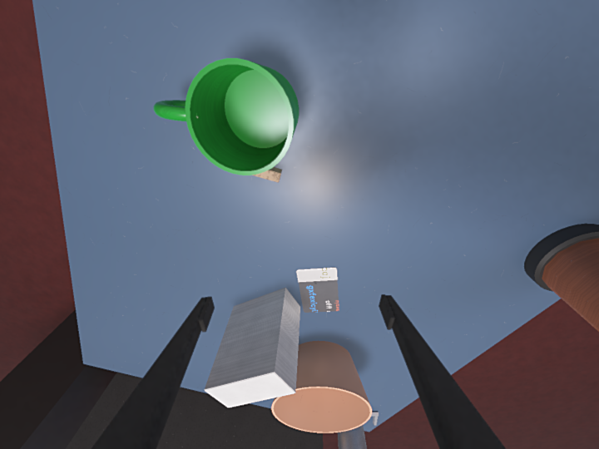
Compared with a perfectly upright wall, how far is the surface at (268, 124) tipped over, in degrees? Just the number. 90
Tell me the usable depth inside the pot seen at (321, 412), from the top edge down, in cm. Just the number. 7.2
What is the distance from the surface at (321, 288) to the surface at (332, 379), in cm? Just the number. 12.8
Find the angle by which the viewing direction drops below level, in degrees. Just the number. 59
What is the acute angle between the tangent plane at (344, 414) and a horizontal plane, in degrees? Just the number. 77
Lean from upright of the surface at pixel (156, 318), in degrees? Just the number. 90
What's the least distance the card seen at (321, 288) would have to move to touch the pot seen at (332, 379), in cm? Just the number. 7.0
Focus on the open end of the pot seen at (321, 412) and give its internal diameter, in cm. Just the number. 14.5
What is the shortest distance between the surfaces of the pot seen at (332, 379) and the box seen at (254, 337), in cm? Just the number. 6.3
